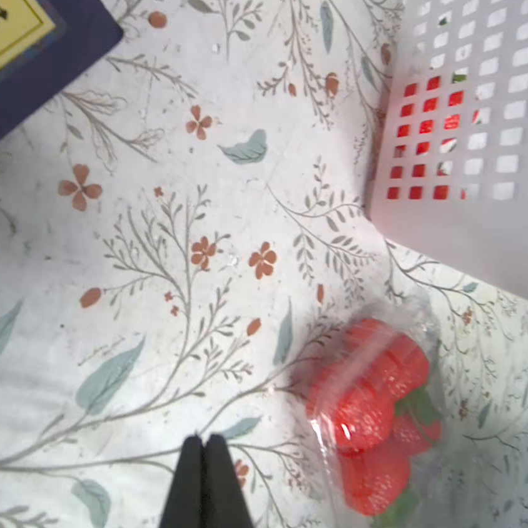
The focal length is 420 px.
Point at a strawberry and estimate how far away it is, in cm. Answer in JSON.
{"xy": [375, 472], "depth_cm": 20.3}
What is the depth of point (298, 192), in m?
0.208
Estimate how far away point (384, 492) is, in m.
0.205
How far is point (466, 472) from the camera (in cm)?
36.6
